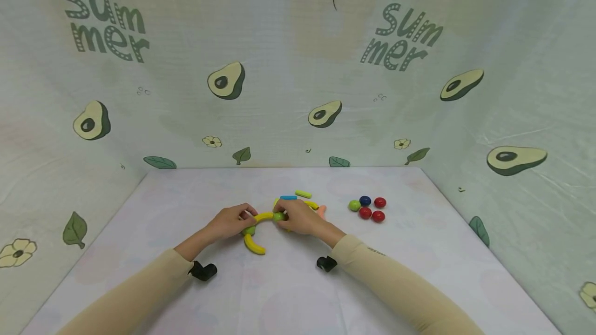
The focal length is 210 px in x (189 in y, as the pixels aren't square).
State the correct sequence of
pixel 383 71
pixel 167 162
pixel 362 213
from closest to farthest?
pixel 383 71, pixel 362 213, pixel 167 162

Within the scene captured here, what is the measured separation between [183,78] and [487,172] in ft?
2.62

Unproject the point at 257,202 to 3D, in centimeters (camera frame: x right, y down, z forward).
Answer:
(-11.8, 11.4, 62.8)

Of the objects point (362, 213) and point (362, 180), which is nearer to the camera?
point (362, 213)

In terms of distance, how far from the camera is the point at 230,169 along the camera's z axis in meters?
0.79

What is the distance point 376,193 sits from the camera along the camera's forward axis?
2.269 ft

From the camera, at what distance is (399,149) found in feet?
2.46

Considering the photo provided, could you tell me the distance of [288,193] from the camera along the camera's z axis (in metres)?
0.68

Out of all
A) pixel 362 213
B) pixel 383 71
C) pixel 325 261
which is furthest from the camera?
pixel 362 213

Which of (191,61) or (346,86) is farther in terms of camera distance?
(346,86)

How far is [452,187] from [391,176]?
18.2cm

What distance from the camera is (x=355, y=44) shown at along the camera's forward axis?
0.48 meters

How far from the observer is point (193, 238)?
0.43 metres

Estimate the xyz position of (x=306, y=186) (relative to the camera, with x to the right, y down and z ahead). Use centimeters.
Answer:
(3.1, 6.8, 71.2)

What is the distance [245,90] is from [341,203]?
0.45 m

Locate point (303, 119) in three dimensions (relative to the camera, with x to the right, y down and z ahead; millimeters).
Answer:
(17, -157, 621)

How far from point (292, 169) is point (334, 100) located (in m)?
0.32

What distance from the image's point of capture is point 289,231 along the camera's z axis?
21.79 inches

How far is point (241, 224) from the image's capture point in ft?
1.67

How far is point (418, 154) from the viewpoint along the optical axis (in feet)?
2.54

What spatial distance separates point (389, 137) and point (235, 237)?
1.905ft

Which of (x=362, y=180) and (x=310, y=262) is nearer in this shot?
(x=310, y=262)

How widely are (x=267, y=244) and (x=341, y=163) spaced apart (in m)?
0.41
